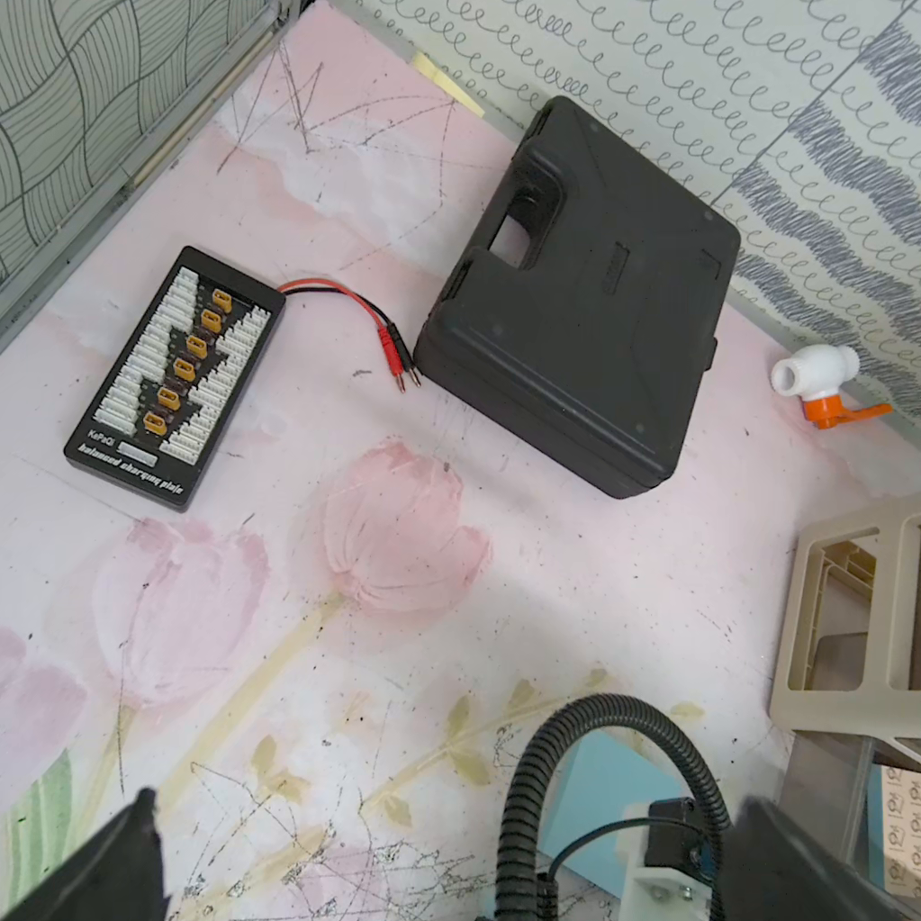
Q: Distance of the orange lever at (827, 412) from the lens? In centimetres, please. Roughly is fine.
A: Approximately 53 cm.
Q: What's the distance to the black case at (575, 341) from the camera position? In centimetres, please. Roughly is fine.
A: Approximately 39 cm.
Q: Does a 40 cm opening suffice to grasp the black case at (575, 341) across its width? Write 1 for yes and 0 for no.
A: 1
